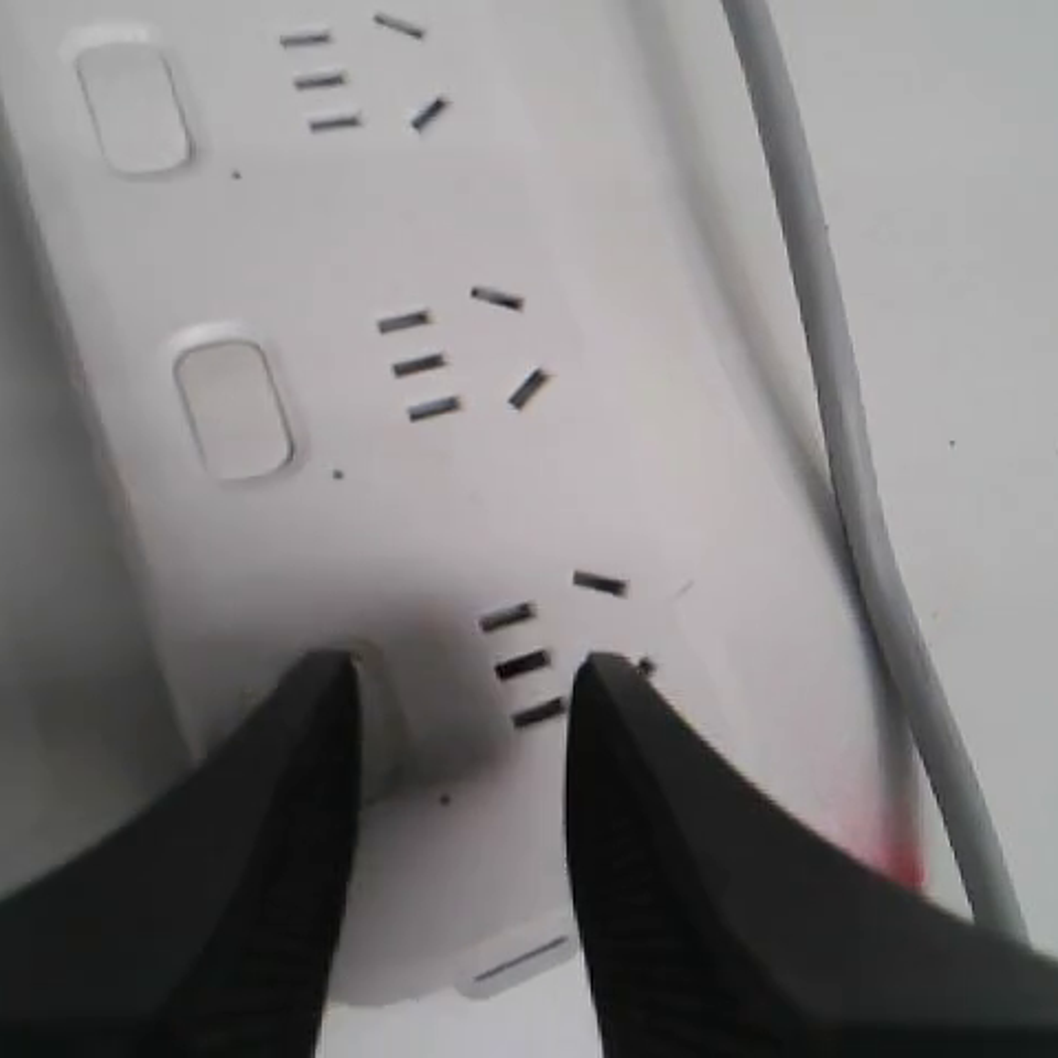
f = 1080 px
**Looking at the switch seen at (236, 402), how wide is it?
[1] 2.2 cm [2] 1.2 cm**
2

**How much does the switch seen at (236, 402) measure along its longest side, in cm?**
1.9 cm

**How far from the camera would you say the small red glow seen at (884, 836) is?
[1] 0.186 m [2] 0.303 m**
1

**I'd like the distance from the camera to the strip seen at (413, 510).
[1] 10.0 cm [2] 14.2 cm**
2

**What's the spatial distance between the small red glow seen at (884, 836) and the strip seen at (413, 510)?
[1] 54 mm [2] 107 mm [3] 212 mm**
2

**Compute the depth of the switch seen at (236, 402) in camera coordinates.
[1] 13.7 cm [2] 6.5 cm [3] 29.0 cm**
1

